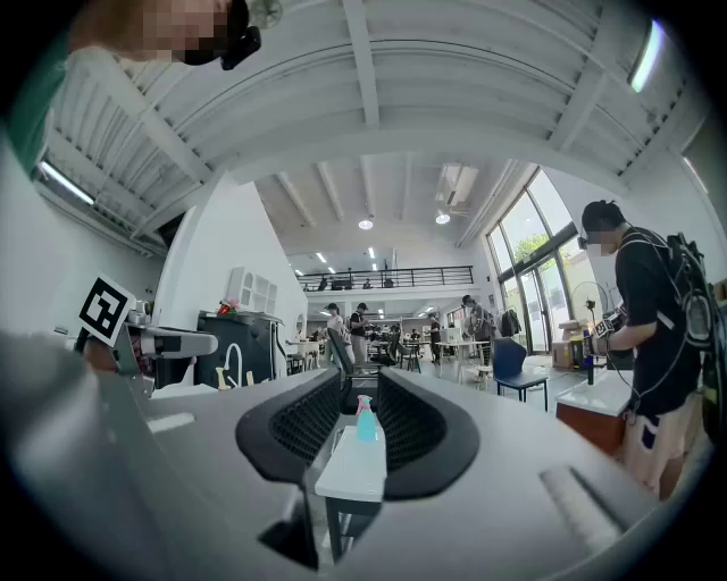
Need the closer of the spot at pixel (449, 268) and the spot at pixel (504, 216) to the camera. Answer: The spot at pixel (504, 216) is in front.
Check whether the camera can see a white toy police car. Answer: No
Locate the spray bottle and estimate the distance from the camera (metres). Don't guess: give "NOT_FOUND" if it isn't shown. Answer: (366, 420), 0.6 m
